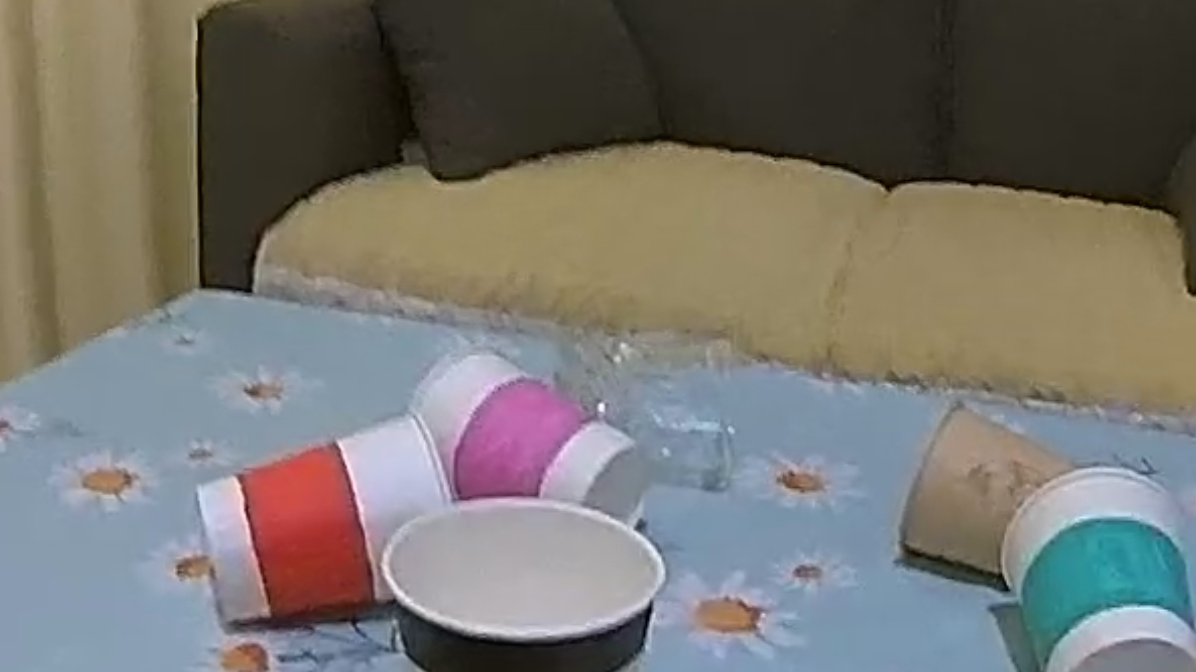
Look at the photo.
Prompt: Does the red-sleeved cup at <303, 525> measure less than 3 cm from side to side?
Response: no

Prompt: Of the teal-sleeved cup at <1100, 582> and the brown cup at <977, 471>, which sits deeper in the scene?
Response: I'd go with the brown cup.

Prompt: Which is farther away in this picture, the pink-sleeved cup at <505, 434> or the red-sleeved cup at <303, 525>?
Response: The pink-sleeved cup is further.

